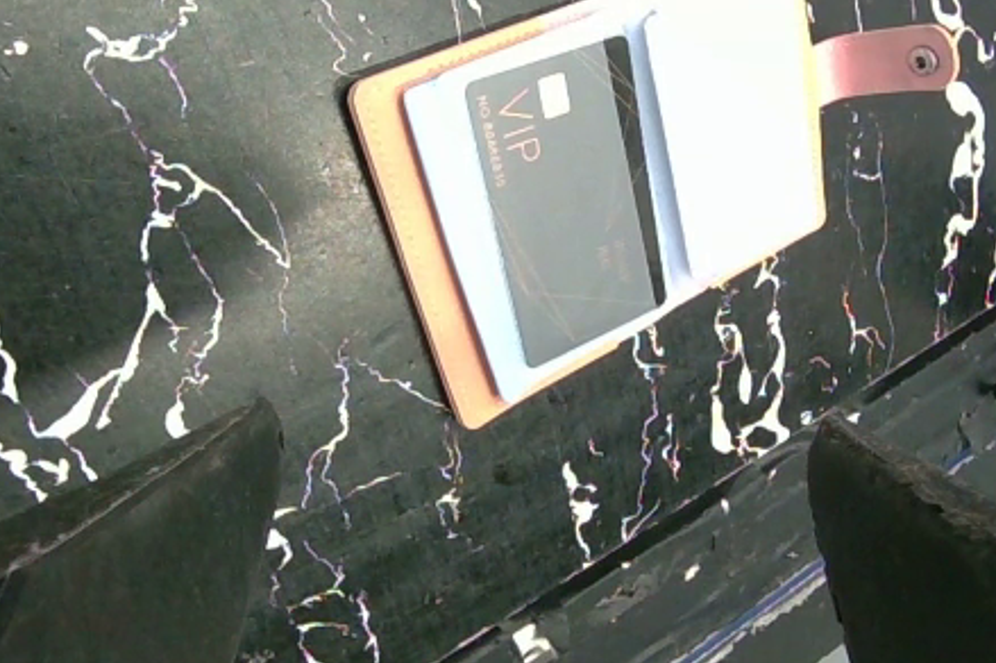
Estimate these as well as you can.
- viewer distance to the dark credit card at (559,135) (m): 0.25
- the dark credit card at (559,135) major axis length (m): 0.08
